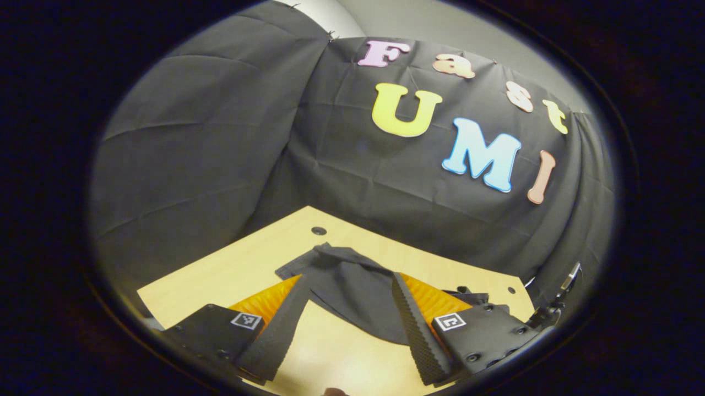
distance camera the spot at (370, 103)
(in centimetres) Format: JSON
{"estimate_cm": 79.4}
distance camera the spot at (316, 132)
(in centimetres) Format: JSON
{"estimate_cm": 100.3}
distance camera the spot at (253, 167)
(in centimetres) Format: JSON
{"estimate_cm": 102.4}
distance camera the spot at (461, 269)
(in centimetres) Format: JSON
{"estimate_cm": 57.6}
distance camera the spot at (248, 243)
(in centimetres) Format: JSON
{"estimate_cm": 46.2}
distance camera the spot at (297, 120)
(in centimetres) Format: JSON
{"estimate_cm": 105.8}
